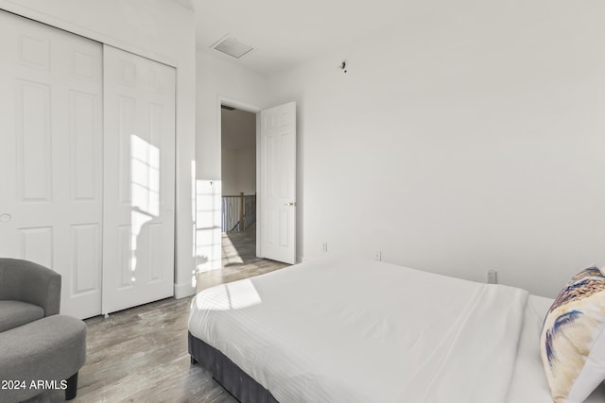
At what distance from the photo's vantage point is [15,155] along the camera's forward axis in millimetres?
2076

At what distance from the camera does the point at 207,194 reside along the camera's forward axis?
399cm

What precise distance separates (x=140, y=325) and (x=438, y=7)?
4.17 meters

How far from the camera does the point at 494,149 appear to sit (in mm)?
2654

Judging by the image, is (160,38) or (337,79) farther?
(337,79)

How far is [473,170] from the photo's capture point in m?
2.78

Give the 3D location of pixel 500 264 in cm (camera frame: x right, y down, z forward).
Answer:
(188, 60, 264)

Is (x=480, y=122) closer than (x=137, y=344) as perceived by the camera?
No

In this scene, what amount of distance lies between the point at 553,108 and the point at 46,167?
422 cm

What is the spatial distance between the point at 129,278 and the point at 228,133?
6.39 m

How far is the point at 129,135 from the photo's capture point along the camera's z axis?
262cm

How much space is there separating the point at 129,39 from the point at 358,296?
2994mm

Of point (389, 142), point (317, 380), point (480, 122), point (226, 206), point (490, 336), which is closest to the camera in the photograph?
point (317, 380)

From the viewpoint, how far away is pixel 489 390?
2.76 feet

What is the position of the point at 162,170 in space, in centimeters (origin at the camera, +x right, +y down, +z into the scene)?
(-144, -32, 285)

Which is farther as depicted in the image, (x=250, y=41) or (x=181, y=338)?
(x=250, y=41)

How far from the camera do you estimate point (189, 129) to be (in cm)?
303

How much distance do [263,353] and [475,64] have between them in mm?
3160

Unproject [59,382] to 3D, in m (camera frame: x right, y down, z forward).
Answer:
(-1.22, 0.91, 1.40)

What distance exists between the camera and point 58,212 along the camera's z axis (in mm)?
2256

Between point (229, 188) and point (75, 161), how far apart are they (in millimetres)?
9070

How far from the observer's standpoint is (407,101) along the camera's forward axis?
320cm

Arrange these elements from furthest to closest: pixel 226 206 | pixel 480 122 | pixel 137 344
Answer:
pixel 226 206
pixel 480 122
pixel 137 344
